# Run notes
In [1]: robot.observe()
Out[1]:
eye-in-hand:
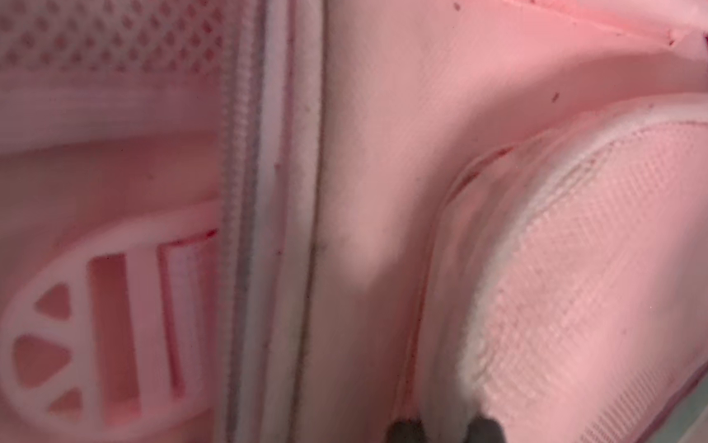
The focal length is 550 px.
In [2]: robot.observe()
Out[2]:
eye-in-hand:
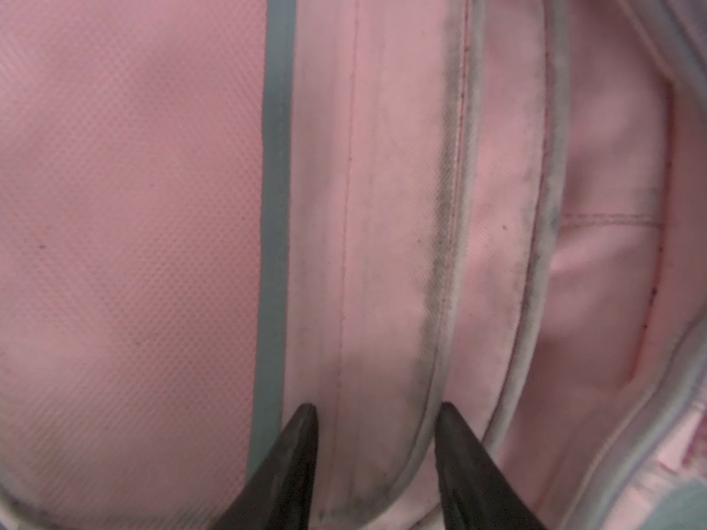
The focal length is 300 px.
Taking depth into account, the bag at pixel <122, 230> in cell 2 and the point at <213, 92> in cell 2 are 46 mm apart.
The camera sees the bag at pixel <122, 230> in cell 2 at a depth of 90 mm.
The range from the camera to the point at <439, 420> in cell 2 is 87 mm.
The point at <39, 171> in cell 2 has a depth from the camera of 86 mm.
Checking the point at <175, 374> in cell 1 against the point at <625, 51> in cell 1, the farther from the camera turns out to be the point at <625, 51> in cell 1.
